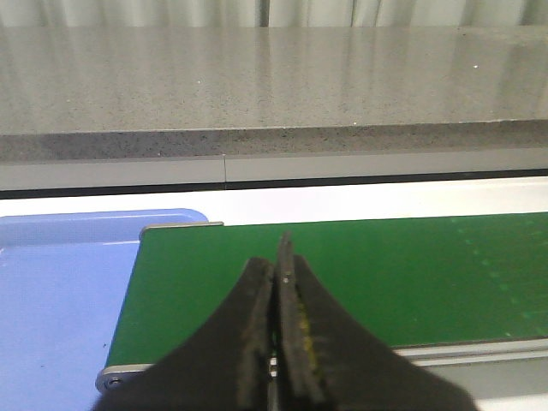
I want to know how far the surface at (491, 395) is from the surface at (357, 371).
362 mm

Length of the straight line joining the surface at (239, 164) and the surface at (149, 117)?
135 mm

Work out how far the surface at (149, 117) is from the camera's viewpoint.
567 mm

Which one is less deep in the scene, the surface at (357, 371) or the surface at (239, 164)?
the surface at (357, 371)

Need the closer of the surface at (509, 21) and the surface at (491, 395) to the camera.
the surface at (491, 395)

